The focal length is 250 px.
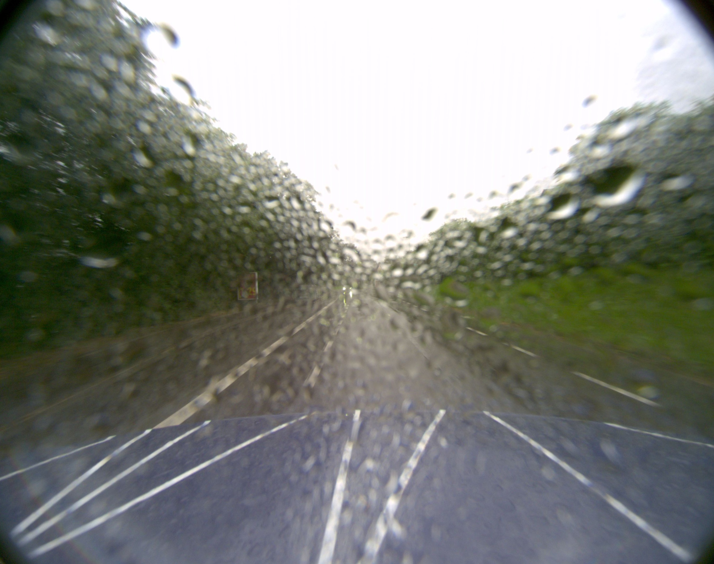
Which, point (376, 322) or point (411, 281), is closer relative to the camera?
point (376, 322)

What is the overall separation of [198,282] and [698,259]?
1693 centimetres

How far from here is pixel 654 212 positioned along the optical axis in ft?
20.2

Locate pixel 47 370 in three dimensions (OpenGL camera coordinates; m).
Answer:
(-6.03, -1.66, -4.86)

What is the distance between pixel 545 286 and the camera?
940 cm

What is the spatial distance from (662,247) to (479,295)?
21.9 ft

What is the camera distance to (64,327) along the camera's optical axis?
6.07 meters

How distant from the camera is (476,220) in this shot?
15.7 m

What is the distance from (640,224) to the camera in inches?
246

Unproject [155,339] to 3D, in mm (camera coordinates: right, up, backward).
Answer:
(-6478, -1733, -7990)

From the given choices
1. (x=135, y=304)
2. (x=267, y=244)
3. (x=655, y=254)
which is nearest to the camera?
(x=655, y=254)

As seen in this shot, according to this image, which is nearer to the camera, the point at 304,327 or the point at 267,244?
the point at 304,327

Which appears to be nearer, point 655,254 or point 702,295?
point 702,295

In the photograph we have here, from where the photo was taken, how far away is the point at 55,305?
5905 millimetres

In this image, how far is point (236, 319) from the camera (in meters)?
12.1

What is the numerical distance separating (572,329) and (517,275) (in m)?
7.06

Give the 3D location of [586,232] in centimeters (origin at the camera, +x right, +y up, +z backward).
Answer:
(727, 167, -801)

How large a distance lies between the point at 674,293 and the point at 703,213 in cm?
181

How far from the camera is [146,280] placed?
8.95 m

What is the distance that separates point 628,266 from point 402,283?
34653 mm

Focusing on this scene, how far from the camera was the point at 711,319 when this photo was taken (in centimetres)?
424

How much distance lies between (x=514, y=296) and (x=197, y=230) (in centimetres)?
1252

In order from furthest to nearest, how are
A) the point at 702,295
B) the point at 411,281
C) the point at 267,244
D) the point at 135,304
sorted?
the point at 411,281
the point at 267,244
the point at 135,304
the point at 702,295
